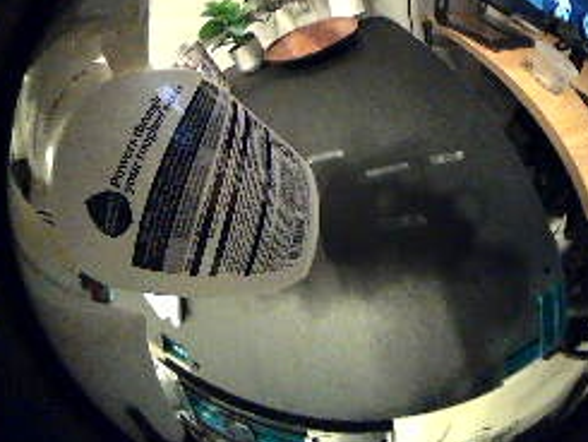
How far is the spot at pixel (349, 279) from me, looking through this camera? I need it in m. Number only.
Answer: 0.171
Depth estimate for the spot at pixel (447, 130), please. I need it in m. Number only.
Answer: 0.149
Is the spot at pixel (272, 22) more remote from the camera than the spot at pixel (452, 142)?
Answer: Yes
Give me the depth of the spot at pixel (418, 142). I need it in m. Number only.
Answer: 0.165
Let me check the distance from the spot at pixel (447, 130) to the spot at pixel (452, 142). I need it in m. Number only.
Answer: 0.020
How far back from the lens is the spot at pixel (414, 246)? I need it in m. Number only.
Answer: 0.148
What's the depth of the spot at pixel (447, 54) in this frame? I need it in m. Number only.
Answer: 0.327
